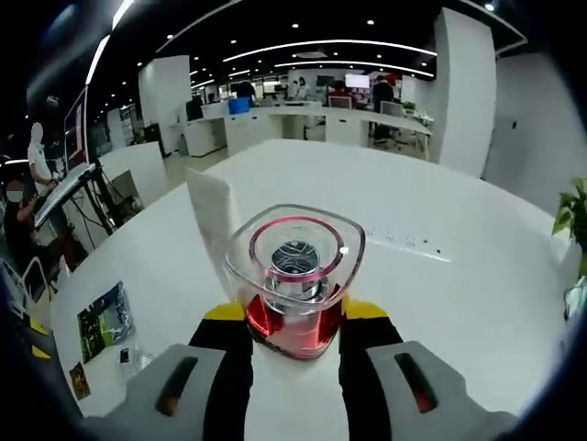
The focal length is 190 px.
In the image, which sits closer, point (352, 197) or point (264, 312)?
point (264, 312)

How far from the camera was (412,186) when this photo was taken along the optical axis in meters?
0.480

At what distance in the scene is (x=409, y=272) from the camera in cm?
25.4

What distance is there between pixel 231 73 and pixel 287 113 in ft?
13.407

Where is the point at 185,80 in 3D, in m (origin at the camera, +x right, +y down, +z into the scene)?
(-2.573, -3.212, 3.185)

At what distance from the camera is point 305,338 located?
87mm

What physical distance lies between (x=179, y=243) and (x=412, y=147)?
426.5cm

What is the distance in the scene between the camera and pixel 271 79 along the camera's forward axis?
4566 mm

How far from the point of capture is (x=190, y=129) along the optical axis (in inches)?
116.91

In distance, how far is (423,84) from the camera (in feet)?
11.290

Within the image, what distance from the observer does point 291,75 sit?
4.450 metres

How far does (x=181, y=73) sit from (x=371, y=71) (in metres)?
4.839

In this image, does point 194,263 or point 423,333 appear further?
point 194,263

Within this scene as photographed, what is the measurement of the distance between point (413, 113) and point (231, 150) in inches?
160.63

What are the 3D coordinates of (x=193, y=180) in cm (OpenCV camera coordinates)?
(-6.8, -2.4, 11.5)

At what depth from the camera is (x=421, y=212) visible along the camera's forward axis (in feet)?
1.239

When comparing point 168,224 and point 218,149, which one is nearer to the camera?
point 168,224
